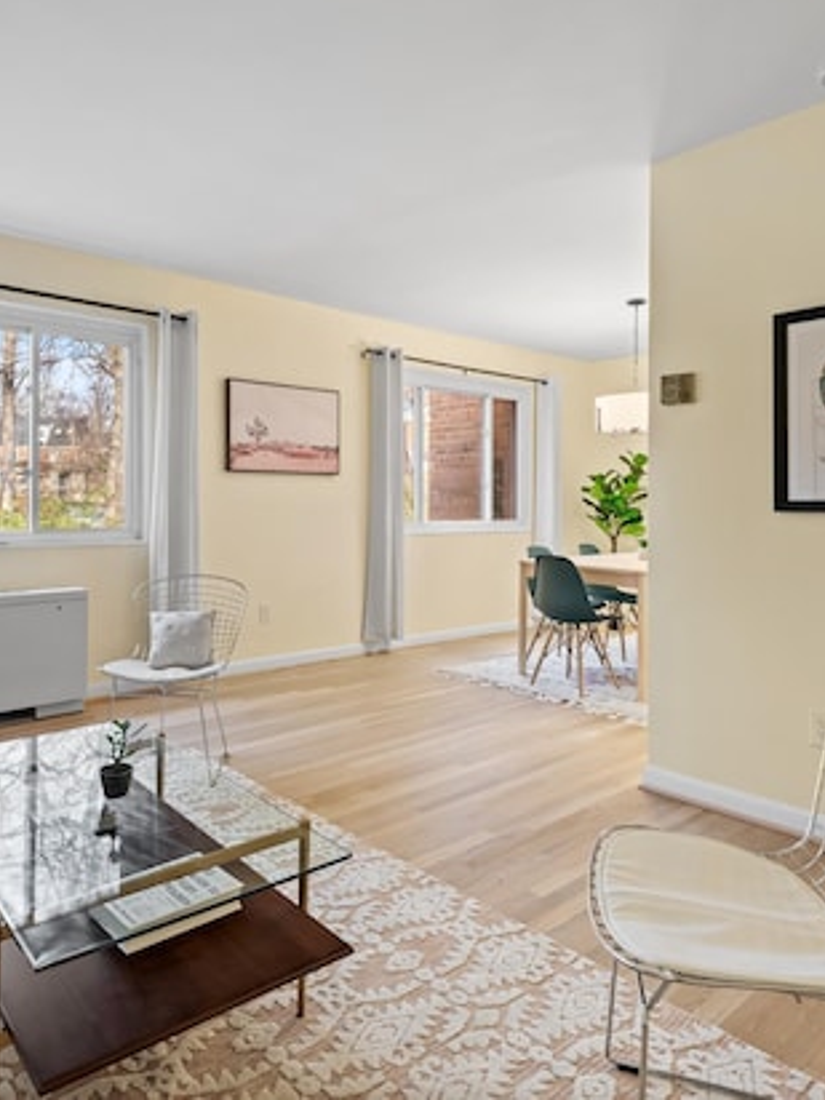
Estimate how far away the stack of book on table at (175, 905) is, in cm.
153.3
